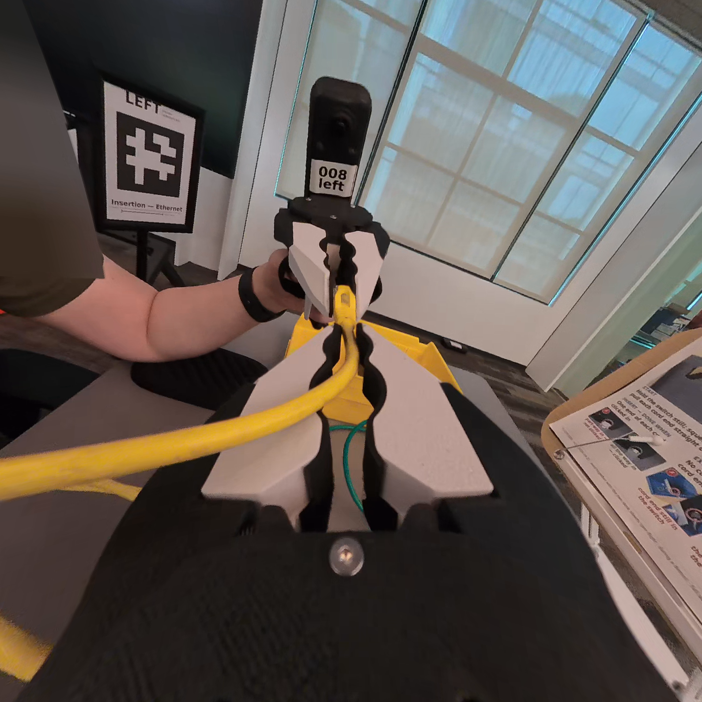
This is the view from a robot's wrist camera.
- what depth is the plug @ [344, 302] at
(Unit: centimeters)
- roughly 15.9 centimeters
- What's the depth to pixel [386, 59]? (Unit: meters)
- roughly 2.234 meters
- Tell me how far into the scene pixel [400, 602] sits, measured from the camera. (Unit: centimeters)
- roughly 4.5 centimeters
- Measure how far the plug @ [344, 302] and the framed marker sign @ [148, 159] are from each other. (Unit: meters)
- roughly 0.828 meters
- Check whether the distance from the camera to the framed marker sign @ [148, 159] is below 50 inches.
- yep
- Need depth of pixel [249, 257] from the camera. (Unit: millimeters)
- roughly 2826 millimeters
